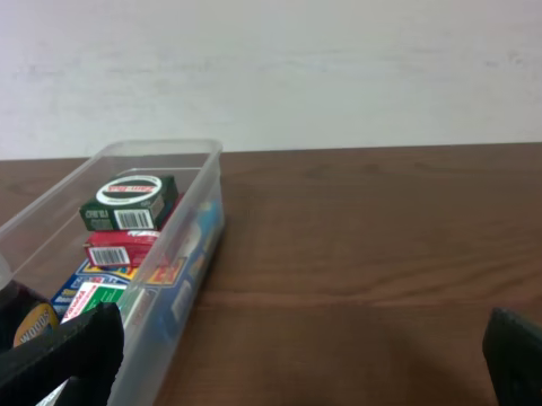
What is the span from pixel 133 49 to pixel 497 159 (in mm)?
573

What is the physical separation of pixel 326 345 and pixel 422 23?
45.3 centimetres

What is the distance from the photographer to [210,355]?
292mm

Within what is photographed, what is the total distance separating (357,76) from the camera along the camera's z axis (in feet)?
1.77

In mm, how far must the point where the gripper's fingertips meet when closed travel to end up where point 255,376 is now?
203

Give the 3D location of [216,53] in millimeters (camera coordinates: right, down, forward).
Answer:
(-79, -220, 545)

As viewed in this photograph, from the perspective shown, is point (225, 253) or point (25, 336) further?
point (225, 253)

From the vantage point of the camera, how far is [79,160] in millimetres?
652

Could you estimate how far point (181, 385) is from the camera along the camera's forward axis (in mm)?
273

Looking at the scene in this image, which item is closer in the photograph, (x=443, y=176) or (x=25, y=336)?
(x=25, y=336)

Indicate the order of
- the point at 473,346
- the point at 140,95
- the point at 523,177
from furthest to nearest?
1. the point at 140,95
2. the point at 523,177
3. the point at 473,346

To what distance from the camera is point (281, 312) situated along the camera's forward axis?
32.2 cm

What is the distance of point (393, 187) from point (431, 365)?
272 millimetres

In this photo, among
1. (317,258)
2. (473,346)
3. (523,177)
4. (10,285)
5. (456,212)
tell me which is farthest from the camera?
(523,177)

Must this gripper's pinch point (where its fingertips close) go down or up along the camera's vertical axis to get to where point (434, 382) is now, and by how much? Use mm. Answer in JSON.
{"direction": "down", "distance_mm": 94}

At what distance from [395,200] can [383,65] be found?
0.695 ft

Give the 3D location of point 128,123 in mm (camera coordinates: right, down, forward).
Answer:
(-231, -130, 619)

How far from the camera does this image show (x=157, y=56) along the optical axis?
1.828 feet

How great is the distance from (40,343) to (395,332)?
0.895 feet

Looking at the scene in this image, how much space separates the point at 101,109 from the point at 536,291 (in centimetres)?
63.7

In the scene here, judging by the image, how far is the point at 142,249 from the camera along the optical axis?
12.92 inches

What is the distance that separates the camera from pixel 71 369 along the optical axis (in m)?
0.08

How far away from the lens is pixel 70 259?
375 millimetres

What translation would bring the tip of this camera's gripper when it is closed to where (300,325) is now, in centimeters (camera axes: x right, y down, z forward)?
(1.8, 6.9, 21.4)

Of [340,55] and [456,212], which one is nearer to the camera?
[456,212]

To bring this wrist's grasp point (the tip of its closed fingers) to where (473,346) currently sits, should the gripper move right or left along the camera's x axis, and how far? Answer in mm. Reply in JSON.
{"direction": "right", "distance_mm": 150}

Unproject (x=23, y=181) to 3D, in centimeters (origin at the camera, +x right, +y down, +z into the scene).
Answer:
(-38.2, -3.4, 59.9)
